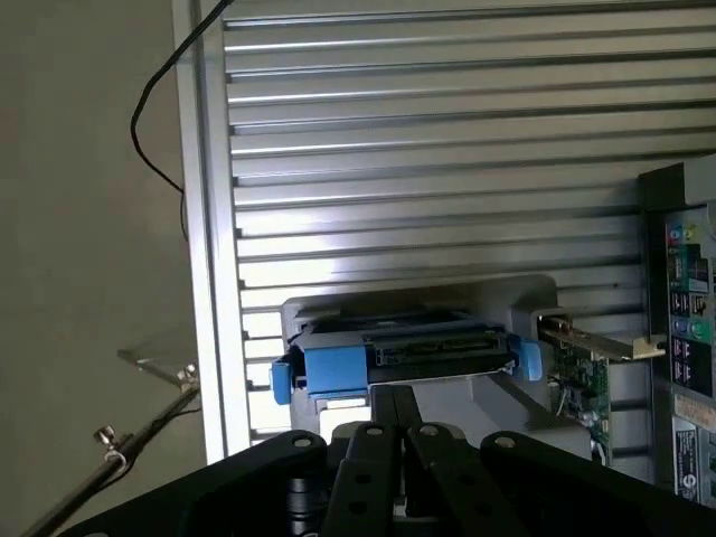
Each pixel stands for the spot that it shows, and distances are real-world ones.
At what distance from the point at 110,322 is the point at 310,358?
3.887 feet

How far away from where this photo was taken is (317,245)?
341mm

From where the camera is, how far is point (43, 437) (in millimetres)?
1193

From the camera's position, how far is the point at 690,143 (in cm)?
34.4

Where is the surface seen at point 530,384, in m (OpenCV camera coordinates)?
(0.132, 0.084, 0.333)

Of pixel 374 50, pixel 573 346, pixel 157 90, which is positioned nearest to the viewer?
pixel 573 346

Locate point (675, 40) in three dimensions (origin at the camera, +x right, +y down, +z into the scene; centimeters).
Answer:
(25.1, -18.4, 34.4)

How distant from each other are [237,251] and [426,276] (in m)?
0.148

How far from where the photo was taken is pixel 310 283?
0.343 m

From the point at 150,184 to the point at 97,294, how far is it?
0.330m

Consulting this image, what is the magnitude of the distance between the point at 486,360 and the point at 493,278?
16.6 cm

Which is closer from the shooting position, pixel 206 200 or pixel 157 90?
pixel 206 200

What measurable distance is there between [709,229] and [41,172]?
4.631 feet

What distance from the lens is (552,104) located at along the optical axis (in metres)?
0.340

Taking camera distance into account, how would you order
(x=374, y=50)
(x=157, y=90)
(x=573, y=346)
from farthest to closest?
(x=157, y=90) > (x=374, y=50) > (x=573, y=346)

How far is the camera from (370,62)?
1.107ft

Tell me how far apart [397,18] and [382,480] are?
34.7 centimetres

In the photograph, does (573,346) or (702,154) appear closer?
(573,346)

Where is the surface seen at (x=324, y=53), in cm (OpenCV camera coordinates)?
(-2.5, -17.0, 33.7)

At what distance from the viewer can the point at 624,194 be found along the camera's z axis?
344 millimetres

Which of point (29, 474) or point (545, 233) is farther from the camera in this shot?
point (29, 474)

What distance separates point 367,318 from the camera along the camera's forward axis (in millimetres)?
322

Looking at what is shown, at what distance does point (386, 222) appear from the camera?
0.341 metres
